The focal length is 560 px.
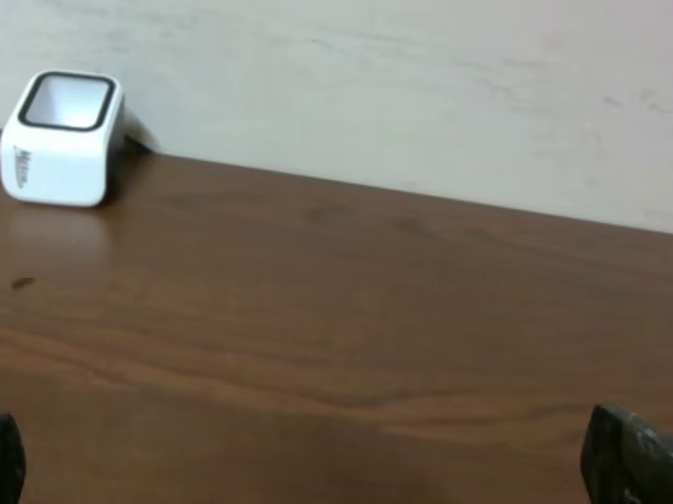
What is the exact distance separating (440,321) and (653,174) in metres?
0.328

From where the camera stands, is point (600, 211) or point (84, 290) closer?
point (84, 290)

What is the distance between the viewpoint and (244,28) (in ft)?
1.740

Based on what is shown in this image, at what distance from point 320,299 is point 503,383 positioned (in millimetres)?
138

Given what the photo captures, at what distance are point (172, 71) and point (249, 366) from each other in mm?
348

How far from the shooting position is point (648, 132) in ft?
1.871

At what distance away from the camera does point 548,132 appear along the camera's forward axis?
1.879ft

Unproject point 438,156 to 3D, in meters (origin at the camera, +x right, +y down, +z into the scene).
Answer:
(0.104, -0.099, 0.588)

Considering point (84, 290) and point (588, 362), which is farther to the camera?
point (588, 362)

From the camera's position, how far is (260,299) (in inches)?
15.84

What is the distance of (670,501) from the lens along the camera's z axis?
78 mm

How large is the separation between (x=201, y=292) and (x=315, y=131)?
0.816 feet

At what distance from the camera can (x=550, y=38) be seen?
0.529m

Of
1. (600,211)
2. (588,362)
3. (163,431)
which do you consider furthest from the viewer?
(600,211)

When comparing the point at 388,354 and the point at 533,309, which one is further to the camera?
the point at 533,309

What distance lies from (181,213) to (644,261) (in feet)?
1.455

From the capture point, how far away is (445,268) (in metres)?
0.486

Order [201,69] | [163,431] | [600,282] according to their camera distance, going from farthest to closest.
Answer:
1. [201,69]
2. [600,282]
3. [163,431]

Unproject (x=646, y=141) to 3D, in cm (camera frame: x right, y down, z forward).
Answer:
(30.5, -11.0, 57.4)

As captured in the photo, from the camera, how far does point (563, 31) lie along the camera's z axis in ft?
1.727

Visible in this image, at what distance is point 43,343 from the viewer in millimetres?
326

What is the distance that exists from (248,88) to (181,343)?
308mm

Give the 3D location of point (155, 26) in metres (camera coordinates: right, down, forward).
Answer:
(-0.177, -0.221, 0.531)
